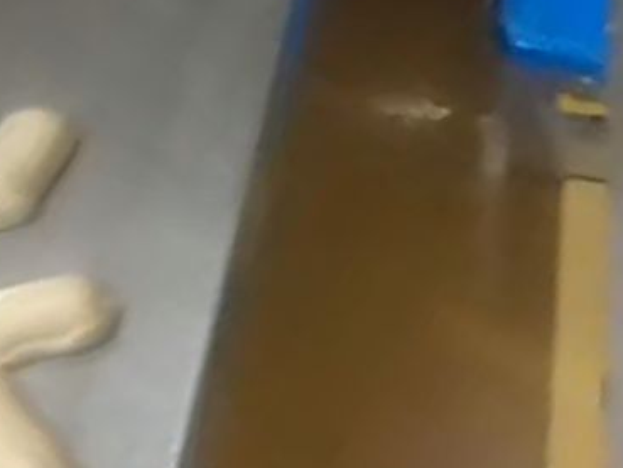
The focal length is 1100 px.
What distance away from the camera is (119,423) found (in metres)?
0.691

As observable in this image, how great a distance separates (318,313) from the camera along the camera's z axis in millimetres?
1730

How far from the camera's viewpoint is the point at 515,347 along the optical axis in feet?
5.719

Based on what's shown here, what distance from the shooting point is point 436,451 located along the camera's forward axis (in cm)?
172.5

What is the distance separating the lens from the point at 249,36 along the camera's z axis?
852mm

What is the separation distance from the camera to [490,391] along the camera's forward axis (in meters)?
1.721

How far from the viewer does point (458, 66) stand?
6.714 feet

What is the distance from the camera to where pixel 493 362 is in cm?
172.7

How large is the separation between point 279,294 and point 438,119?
1.864ft

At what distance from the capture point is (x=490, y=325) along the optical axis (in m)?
1.729

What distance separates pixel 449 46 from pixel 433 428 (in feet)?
2.357

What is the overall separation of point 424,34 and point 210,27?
1215mm

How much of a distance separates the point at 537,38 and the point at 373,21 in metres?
0.537

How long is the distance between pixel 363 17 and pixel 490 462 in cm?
80.7

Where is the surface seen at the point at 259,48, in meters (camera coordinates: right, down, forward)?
(-0.037, -0.139, 0.851)

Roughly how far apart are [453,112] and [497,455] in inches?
27.26

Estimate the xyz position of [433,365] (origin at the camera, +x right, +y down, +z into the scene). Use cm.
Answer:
(19.3, 20.9, 173.7)

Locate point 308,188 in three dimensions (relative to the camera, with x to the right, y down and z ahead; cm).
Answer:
(-0.2, -6.8, 167.7)
